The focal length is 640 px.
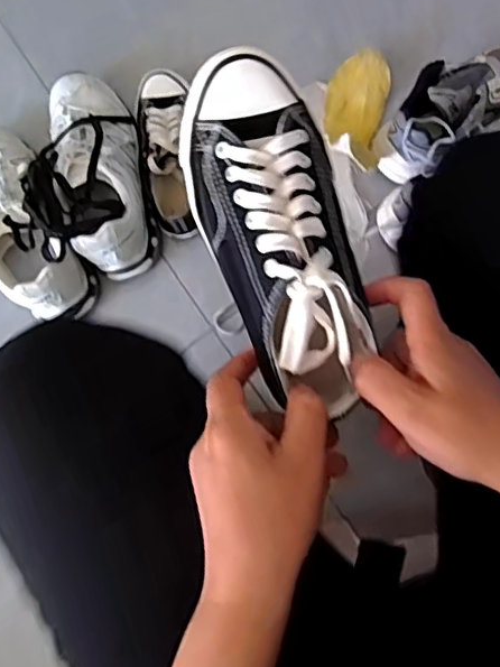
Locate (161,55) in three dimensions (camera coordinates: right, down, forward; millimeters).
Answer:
(-133, -416, 907)

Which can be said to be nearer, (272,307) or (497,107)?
(272,307)

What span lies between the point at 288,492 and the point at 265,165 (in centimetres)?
18.3

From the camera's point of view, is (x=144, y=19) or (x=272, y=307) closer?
(x=272, y=307)

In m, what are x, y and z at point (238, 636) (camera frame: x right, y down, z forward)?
(-0.003, 0.129, 0.322)

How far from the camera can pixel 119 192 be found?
0.776 m

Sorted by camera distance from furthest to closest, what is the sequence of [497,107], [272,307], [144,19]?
1. [144,19]
2. [497,107]
3. [272,307]

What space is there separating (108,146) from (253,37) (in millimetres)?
301

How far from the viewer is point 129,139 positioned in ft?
2.747

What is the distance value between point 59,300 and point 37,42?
44.0cm

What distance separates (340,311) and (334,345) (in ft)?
0.080

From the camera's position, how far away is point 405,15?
895 mm

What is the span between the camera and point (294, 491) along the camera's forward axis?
0.338m

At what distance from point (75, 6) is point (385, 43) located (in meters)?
0.488

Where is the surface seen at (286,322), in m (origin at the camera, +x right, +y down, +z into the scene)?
(0.021, -0.008, 0.366)

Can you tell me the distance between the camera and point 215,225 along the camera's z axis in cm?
39.6

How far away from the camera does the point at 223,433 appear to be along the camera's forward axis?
1.151 ft

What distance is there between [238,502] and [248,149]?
0.646 ft

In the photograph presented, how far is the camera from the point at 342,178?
2.794 ft

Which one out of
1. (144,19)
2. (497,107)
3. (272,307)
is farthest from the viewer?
(144,19)

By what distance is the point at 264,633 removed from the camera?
32.7 cm

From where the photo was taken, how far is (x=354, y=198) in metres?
0.851
